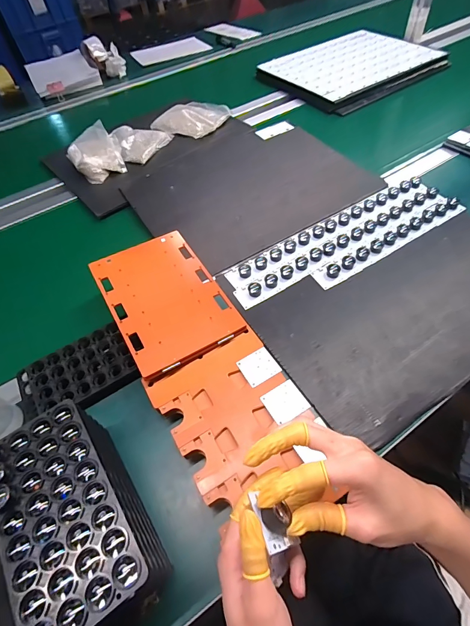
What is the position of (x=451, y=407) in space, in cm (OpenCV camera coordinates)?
(58.1, 25.2, 89.7)

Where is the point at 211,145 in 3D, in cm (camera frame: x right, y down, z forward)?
(-5.7, -41.1, 82.2)

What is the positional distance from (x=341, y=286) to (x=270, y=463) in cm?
30.7

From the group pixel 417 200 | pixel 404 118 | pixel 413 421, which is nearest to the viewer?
pixel 413 421

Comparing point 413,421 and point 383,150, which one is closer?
point 413,421

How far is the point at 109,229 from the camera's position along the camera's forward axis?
27.47 inches

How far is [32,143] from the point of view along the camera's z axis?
1.161 meters

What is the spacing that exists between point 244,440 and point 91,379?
23.5 cm

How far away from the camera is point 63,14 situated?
1.887m

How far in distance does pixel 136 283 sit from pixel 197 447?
263 millimetres

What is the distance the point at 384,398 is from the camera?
44.4cm

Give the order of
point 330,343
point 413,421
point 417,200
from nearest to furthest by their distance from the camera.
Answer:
point 413,421, point 330,343, point 417,200

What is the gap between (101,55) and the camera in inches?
48.23

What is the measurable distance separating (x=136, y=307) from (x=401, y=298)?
1.368 feet

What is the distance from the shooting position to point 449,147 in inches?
30.02

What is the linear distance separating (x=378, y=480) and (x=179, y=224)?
57.4cm

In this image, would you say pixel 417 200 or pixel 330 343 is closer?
pixel 330 343

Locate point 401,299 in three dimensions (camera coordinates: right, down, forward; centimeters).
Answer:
(26.7, -2.2, 53.7)

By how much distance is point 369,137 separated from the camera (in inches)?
54.37

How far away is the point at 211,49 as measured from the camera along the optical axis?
129.7 centimetres

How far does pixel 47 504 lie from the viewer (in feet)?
1.025

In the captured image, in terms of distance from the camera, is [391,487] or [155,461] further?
[155,461]

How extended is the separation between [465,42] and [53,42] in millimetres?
2129
